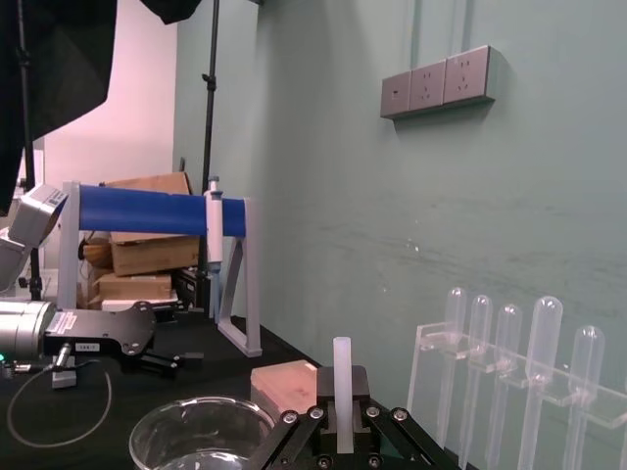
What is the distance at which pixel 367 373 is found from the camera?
967 mm

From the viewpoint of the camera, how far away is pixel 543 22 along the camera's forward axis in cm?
62.4

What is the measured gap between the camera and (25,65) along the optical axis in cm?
99.2

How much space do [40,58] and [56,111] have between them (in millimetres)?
154

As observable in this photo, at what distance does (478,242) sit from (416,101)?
0.32 m

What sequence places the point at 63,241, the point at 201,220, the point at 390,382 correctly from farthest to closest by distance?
the point at 390,382 > the point at 201,220 > the point at 63,241

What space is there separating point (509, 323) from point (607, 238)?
427 millimetres

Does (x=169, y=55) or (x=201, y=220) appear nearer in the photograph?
(x=201, y=220)

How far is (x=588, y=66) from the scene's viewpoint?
571mm

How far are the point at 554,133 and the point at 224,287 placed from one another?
2.110ft

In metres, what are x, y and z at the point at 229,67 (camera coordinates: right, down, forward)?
(-0.395, -0.788, 1.734)

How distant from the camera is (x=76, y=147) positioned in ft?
7.41

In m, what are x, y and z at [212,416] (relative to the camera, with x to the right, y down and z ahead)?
(-0.082, 0.136, 0.298)

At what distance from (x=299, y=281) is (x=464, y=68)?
0.77 meters

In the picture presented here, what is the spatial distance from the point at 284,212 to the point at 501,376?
111.2 cm

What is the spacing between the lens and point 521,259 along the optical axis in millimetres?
651

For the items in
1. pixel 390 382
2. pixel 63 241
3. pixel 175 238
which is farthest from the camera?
pixel 175 238

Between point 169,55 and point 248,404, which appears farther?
point 169,55

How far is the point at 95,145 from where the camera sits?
7.572ft

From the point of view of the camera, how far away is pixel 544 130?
62.2 cm

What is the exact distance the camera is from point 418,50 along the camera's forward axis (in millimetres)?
836

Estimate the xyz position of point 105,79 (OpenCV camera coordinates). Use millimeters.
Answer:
(-641, -489, 1156)

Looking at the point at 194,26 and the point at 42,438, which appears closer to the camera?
the point at 42,438
